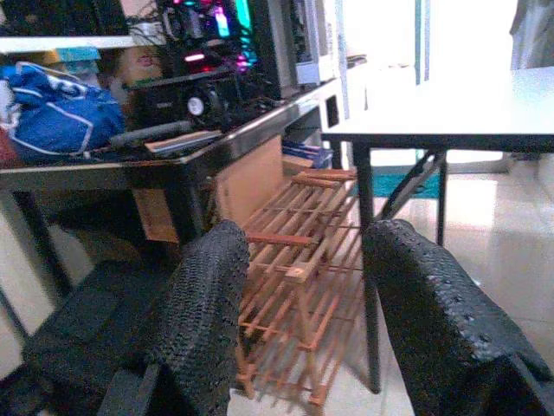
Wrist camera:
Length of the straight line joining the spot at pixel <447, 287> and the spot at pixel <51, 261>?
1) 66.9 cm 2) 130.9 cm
2
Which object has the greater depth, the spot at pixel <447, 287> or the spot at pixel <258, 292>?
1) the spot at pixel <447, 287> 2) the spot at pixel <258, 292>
2
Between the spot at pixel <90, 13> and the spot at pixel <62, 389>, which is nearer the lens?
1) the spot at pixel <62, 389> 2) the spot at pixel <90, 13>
1
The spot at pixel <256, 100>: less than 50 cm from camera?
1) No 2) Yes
1
